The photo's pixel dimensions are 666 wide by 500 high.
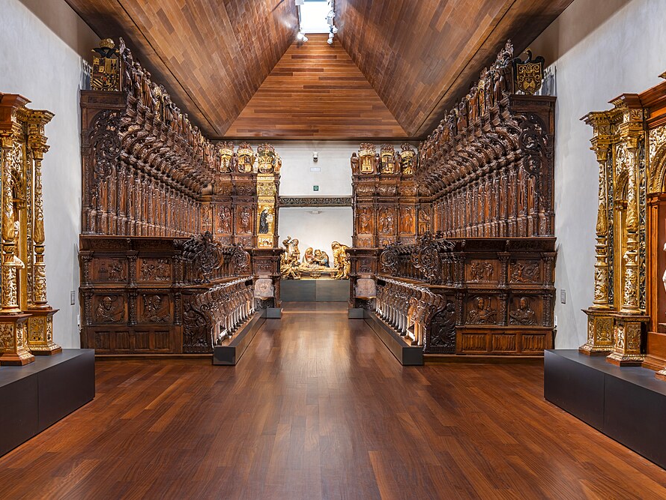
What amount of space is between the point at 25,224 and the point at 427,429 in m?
3.80

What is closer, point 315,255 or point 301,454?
point 301,454

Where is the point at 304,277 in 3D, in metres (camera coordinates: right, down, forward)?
(-0.91, 0.88, 19.01)

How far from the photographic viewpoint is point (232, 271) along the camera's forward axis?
11.0 metres

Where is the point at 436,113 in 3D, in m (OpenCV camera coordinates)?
(2.41, -3.18, 13.94)

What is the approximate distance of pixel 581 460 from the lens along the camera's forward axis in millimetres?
3873

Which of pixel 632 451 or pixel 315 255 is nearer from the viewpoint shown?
pixel 632 451

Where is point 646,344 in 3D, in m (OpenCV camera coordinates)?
(2.58, 0.78, 4.95)

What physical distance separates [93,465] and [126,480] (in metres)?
0.38

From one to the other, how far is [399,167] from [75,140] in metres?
9.23

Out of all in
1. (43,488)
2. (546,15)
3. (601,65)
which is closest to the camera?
(43,488)

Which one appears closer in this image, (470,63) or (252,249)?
(470,63)

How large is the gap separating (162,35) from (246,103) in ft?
23.4

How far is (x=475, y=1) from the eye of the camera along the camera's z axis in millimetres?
8442

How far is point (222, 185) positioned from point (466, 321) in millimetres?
9271

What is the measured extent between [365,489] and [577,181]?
559cm

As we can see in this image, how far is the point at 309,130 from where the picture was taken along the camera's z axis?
56.2 feet

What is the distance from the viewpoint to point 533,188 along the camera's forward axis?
8.41 meters

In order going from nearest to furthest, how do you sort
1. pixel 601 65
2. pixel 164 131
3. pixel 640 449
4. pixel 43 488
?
pixel 43 488, pixel 640 449, pixel 601 65, pixel 164 131

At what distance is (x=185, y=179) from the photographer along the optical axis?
43.1 ft

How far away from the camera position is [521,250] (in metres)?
7.98

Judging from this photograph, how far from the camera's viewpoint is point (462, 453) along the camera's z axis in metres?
3.98

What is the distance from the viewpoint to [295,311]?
15.0 metres
